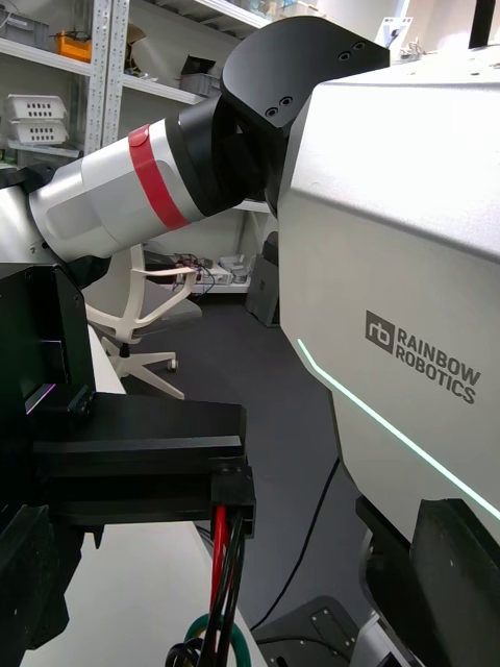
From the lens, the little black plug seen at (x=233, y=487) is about 0.107m away.
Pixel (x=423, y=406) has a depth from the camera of 0.177m.
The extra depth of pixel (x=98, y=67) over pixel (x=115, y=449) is 2.163m.
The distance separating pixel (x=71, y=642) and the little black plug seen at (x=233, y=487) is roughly 0.424m.
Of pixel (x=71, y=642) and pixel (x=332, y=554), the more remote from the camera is pixel (x=332, y=554).
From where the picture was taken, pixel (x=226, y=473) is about 0.111m away.
